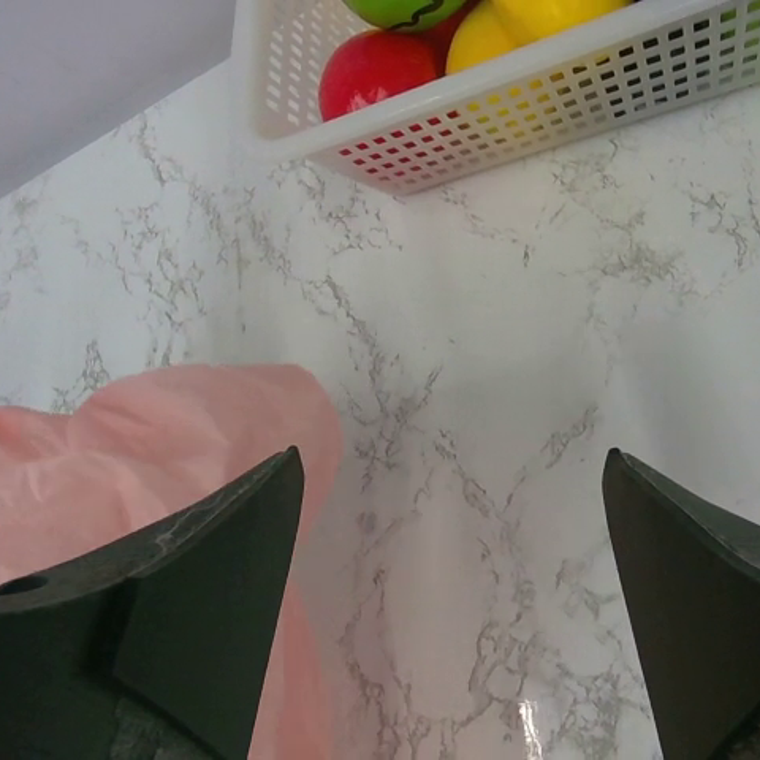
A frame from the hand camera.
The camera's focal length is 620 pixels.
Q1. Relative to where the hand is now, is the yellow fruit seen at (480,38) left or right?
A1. right

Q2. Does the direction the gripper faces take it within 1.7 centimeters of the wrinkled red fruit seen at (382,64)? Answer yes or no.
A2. no

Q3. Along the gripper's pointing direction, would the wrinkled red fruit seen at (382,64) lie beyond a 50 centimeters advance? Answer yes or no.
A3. no

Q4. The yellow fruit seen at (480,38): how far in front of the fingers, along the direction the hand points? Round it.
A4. about 25 centimeters

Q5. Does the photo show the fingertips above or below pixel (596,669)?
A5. above

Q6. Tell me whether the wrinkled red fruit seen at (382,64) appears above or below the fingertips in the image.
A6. above

